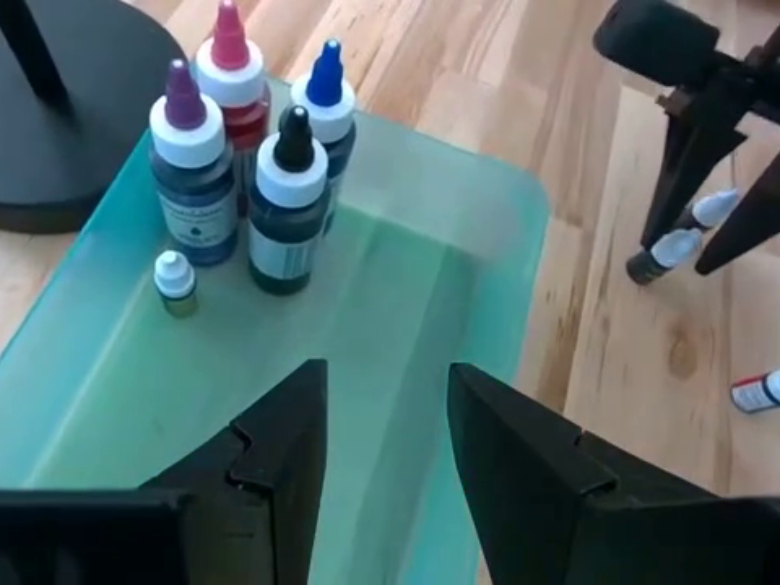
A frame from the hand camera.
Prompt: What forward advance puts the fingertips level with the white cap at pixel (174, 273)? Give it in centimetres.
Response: The forward offset of the white cap at pixel (174, 273) from the gripper's fingertips along the tool axis is 12.9 cm.

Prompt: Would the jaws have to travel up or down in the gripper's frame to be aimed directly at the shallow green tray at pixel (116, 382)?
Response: For pointing at the shallow green tray at pixel (116, 382), the required vertical shift in the tool frame is down.

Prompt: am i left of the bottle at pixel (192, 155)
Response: no

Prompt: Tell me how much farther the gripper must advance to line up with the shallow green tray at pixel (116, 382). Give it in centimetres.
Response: Measured along the approach axis, the fingertips are short of the shallow green tray at pixel (116, 382) by 12.6 cm.

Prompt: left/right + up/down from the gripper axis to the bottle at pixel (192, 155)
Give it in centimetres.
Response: The in-plane displacement from the gripper axis to the bottle at pixel (192, 155) amounts to 7.1 cm left and 3.8 cm up.

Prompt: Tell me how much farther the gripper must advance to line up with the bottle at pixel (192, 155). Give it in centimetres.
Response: The axial distance from the jaws to the bottle at pixel (192, 155) is 11.4 cm.

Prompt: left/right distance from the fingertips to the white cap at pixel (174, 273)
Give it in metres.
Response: The side offset from the fingertips to the white cap at pixel (174, 273) works out to 0.089 m left.

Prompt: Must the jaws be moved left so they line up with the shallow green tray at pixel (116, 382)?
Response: yes

